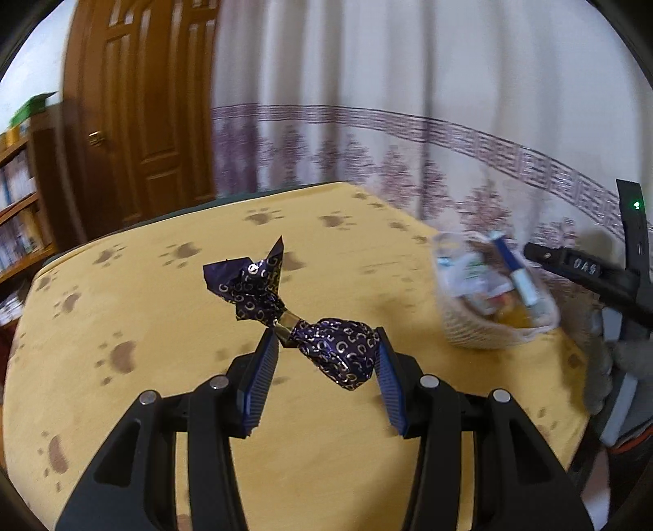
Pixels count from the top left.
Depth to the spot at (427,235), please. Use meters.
About 0.435 meters from the camera.

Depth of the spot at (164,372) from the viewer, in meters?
Its depth is about 0.194 meters.

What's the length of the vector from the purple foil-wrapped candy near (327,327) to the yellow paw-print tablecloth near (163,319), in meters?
Close to 0.233 meters.

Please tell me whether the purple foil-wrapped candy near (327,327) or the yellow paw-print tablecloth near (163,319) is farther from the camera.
the yellow paw-print tablecloth

